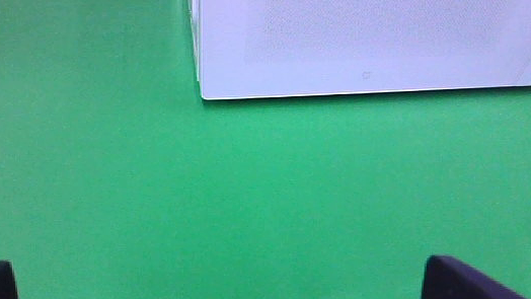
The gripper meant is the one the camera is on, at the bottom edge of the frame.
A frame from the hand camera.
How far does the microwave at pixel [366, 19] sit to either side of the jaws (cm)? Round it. Right by 15 centimeters
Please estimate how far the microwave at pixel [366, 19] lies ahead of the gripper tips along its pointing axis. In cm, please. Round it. Approx. 42 centimeters
